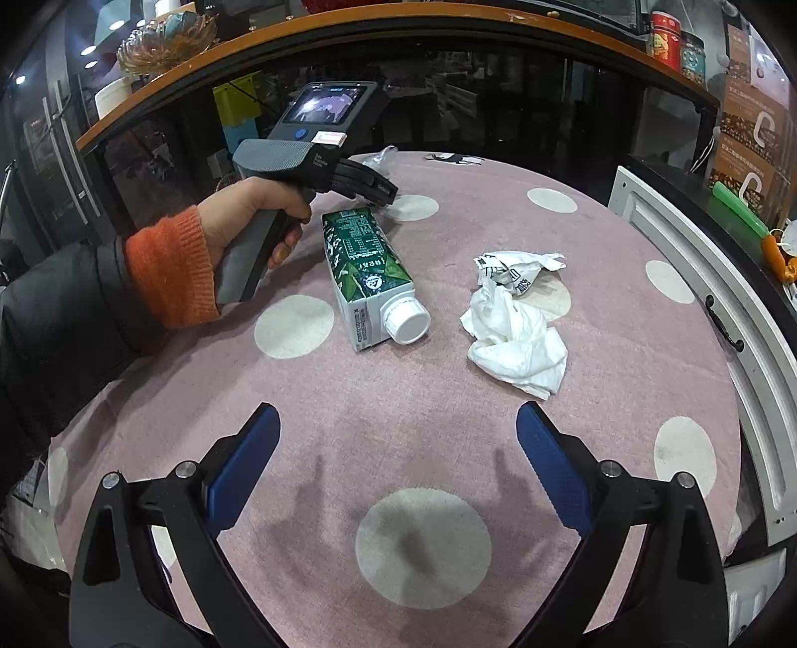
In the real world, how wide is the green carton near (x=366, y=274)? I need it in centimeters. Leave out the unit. 4.6
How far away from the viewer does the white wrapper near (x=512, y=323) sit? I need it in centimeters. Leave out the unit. 18.8
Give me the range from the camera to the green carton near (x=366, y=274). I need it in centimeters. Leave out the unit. 18.7
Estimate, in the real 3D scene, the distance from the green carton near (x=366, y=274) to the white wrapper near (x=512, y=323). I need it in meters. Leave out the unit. 0.098
